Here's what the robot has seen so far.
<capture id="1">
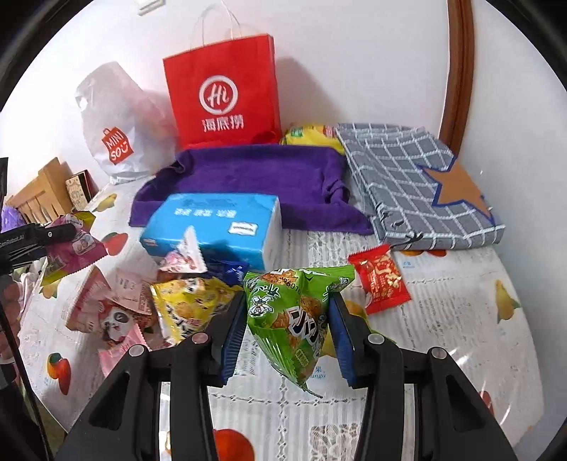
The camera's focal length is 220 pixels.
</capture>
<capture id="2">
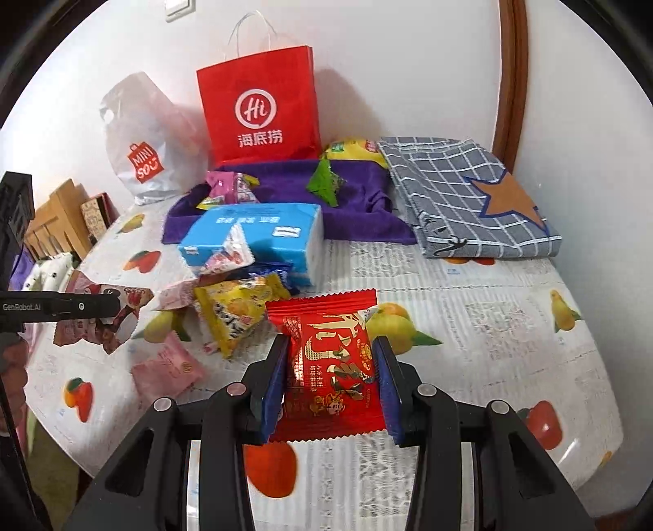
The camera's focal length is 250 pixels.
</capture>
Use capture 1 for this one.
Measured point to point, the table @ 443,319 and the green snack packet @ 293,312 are 19.9cm apart.
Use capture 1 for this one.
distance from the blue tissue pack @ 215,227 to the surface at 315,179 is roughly 21.1cm
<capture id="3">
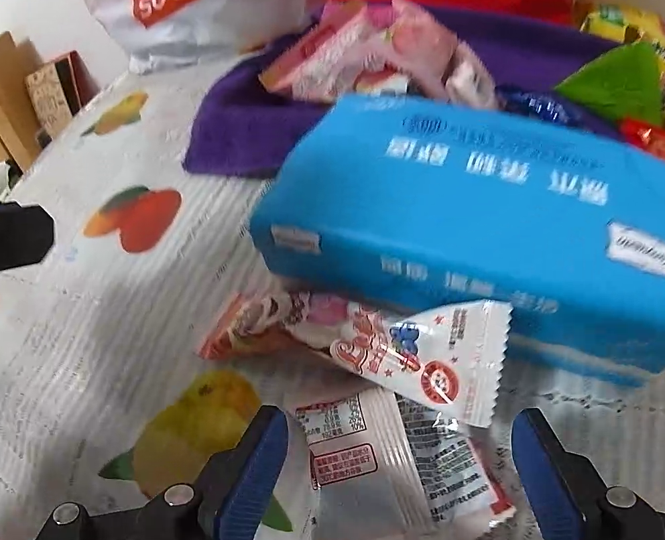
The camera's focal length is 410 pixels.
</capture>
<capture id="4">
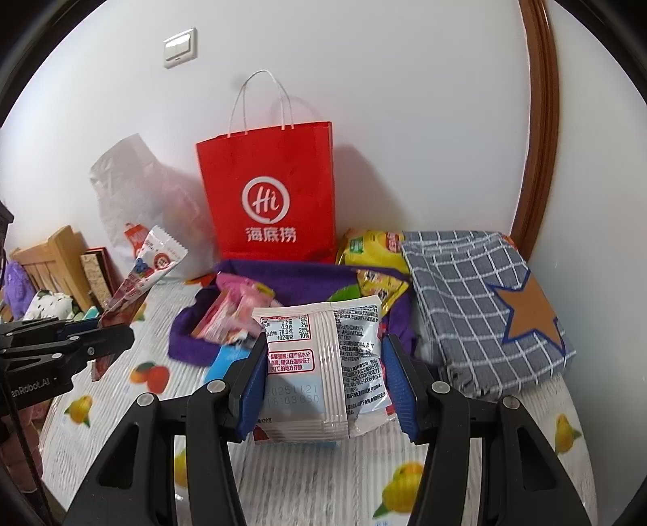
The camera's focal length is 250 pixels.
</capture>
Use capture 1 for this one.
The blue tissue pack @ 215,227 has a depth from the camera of 21.1cm.
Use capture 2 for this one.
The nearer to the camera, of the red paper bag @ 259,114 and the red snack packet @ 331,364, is the red snack packet.
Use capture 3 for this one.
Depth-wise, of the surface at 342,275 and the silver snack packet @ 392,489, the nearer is the silver snack packet @ 392,489.
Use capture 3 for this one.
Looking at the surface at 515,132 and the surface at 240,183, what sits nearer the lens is the surface at 515,132.
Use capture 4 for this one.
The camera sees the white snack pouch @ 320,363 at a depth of 10.0cm.
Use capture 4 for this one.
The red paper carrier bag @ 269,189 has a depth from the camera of 38.0cm.
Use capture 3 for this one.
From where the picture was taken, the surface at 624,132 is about 19.9cm away.
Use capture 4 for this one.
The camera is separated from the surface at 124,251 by 41.5cm.
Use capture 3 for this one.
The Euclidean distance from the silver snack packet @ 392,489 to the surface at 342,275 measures 7.2cm.
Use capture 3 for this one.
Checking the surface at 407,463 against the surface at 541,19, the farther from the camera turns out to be the surface at 541,19.
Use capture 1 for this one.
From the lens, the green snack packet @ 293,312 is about 9.0cm away.
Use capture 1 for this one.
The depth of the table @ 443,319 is 18.3cm.
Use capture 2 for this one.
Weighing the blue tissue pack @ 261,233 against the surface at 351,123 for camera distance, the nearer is the blue tissue pack @ 261,233.
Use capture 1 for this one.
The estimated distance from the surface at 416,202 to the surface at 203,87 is 44.3cm.
